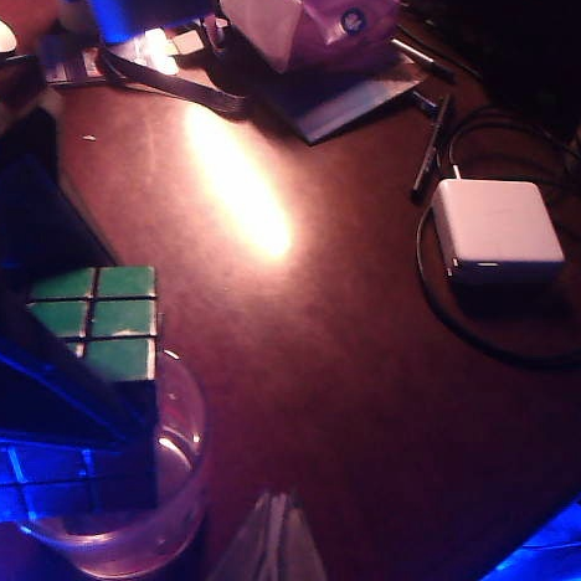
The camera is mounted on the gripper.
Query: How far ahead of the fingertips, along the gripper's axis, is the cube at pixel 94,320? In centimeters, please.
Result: 8.4
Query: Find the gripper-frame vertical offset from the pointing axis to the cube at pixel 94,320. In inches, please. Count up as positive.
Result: -0.9
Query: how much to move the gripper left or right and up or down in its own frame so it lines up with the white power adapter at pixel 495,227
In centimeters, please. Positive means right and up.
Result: [12.0, -9.6]
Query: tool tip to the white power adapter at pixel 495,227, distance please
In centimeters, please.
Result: 33.9
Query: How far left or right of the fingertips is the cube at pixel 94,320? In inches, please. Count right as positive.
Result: -2.7
